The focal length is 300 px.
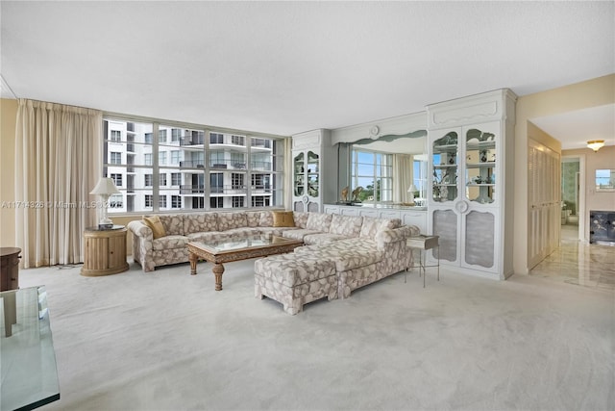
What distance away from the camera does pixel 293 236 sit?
5.38 meters

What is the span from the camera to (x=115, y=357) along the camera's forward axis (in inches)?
84.7

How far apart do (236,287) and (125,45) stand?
109 inches

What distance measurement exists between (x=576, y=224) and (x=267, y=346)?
11790 mm

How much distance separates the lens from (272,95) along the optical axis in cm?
423

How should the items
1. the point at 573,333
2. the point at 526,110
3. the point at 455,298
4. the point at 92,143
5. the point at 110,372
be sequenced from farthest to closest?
the point at 92,143
the point at 526,110
the point at 455,298
the point at 573,333
the point at 110,372

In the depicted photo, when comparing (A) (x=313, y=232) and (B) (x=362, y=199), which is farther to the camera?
(B) (x=362, y=199)

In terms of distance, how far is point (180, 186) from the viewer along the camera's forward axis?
6.29 meters

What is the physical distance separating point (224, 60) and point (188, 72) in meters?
0.59

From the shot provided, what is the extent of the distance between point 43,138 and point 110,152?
1.00m

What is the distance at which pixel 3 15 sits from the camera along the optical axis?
234 cm

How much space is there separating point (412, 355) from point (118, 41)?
3574mm

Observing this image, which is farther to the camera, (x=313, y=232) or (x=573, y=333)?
(x=313, y=232)

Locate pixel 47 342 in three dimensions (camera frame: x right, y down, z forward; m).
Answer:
(-1.48, 0.78, 1.72)

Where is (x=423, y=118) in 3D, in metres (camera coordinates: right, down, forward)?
(1.97, -1.47, 5.12)

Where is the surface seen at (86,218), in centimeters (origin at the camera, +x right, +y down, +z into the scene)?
(-366, 21, 498)

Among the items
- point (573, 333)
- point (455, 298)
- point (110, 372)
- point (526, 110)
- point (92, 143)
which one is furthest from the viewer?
point (92, 143)

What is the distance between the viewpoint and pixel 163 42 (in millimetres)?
2729

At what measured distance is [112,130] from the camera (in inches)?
219

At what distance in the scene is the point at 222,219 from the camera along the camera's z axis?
5.81 meters

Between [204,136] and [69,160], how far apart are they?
7.90 feet

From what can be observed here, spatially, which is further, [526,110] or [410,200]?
[410,200]

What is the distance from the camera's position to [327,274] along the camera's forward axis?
321 centimetres
